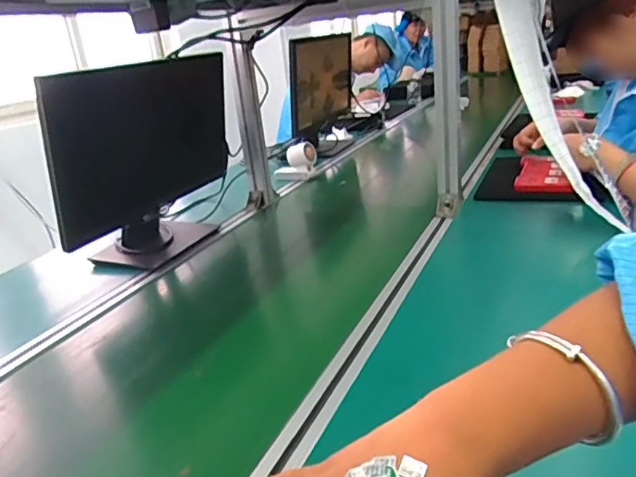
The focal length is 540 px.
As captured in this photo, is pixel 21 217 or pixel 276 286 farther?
pixel 21 217

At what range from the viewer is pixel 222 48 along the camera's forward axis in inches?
44.88

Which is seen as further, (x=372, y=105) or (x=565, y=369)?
(x=372, y=105)

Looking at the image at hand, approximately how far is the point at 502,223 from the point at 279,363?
64.8cm

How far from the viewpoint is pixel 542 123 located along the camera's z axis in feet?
3.059

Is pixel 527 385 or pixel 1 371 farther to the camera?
pixel 1 371

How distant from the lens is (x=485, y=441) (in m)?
0.272

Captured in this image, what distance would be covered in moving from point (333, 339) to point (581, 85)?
1.710 meters

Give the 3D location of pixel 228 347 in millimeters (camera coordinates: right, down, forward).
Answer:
(-211, 257, 1275)

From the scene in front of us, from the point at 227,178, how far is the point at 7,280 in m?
1.274

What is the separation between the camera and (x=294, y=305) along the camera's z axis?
1409mm

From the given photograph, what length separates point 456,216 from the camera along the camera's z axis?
110.3 centimetres

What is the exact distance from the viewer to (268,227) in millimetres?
1326

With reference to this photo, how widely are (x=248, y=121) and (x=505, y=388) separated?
1.060m

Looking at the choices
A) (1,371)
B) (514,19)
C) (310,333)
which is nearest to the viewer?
(1,371)

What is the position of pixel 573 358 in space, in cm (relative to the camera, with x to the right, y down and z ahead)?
(13.1, 6.2, 28.0)

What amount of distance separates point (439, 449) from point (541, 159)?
1162mm

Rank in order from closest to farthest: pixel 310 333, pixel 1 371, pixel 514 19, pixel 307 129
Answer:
pixel 1 371
pixel 514 19
pixel 310 333
pixel 307 129

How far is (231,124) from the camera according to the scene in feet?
4.111

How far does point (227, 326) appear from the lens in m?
1.277

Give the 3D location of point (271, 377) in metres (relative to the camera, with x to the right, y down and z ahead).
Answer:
(-0.116, 0.344, 1.345)

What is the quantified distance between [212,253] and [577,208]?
0.784m

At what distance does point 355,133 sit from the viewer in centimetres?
206.5
